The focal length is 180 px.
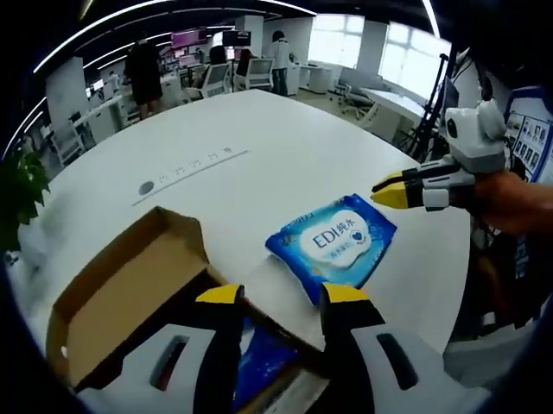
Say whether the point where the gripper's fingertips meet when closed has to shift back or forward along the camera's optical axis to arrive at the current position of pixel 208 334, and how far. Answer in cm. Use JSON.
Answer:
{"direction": "back", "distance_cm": 6.9}

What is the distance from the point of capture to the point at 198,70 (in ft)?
6.54

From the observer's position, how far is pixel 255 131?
0.49 meters

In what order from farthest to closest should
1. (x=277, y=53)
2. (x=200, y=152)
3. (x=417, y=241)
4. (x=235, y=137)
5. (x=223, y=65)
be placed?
(x=277, y=53) → (x=223, y=65) → (x=235, y=137) → (x=200, y=152) → (x=417, y=241)

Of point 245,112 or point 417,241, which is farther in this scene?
point 245,112

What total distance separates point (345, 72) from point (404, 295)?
15.439 feet

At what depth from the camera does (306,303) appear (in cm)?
20.2

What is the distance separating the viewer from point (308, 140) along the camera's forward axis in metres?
0.48

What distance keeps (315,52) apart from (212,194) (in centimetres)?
560.4

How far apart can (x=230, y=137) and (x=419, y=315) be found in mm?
571

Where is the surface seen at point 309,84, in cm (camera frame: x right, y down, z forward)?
(67.6, -306.9, 390.2)

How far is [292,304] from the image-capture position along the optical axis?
200 millimetres

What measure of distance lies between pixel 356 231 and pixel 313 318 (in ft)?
0.43

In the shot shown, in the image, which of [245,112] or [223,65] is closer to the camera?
[245,112]

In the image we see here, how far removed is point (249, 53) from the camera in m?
2.35

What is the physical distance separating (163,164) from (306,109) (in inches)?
22.59

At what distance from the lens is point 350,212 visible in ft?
0.87

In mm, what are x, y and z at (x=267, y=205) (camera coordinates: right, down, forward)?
(-26, 1, 305)

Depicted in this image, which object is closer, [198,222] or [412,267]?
[198,222]

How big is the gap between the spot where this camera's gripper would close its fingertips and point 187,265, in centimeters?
8.5

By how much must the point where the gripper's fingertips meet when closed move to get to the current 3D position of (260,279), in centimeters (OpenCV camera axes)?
(-2.7, 4.5, 9.5)

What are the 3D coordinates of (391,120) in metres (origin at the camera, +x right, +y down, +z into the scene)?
(1.373, -1.073, 1.831)

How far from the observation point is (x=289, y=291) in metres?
0.21

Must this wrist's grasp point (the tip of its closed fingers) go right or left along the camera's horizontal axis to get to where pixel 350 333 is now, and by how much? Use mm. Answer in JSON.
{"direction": "right", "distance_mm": 31}

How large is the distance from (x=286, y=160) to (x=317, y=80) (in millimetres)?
4565

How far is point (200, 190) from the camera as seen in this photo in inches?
12.48

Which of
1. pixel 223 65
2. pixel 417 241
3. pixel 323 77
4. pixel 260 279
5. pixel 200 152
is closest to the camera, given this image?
pixel 260 279
